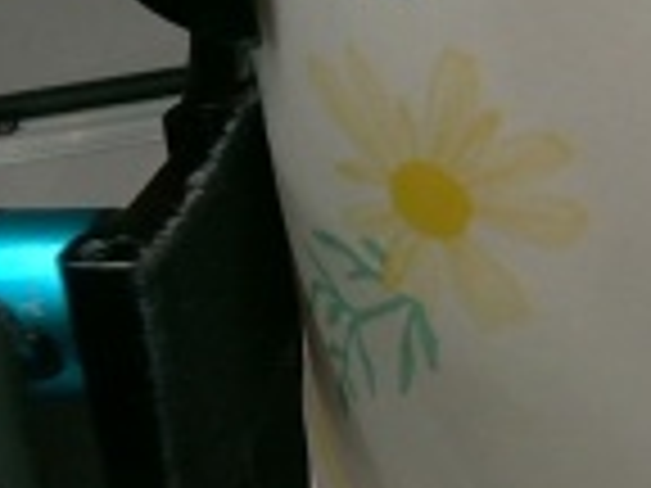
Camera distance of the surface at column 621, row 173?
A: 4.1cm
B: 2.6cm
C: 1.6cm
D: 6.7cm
D: 6.7cm
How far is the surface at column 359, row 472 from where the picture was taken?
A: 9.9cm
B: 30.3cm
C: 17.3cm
A: 9.9cm
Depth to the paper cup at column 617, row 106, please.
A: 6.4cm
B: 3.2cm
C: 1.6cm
A: 6.4cm
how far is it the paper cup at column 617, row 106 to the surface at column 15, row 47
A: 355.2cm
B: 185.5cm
B: 185.5cm
